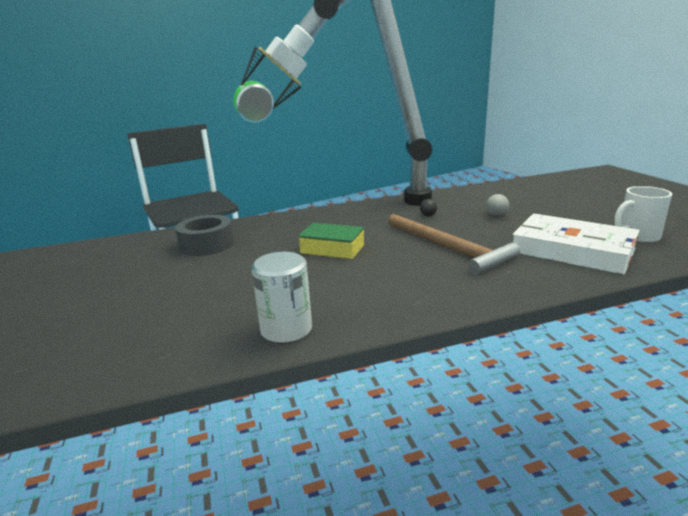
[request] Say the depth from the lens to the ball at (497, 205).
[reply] 41.2 in
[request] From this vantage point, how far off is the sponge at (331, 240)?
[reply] 35.4 in
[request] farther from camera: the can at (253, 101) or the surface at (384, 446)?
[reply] The surface at (384, 446)
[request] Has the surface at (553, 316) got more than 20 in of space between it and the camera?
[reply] Yep
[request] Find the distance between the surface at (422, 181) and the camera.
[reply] 45.6 in
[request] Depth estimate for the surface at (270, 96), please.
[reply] 41.9 in
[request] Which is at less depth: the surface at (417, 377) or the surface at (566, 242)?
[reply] The surface at (566, 242)
